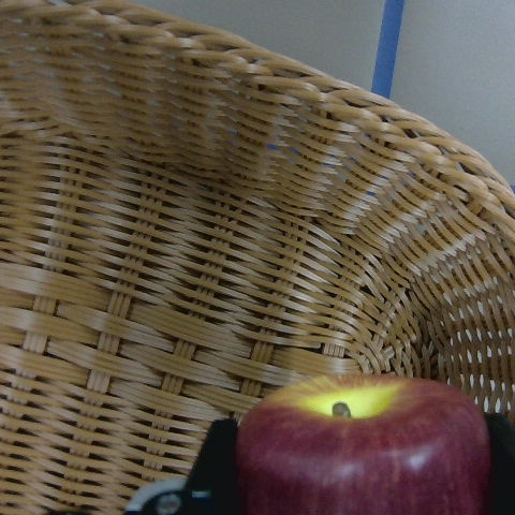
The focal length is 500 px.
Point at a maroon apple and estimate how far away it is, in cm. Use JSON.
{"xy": [335, 444], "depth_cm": 12.6}
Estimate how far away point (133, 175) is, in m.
0.223
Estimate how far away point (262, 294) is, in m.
0.230
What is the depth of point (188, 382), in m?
0.226
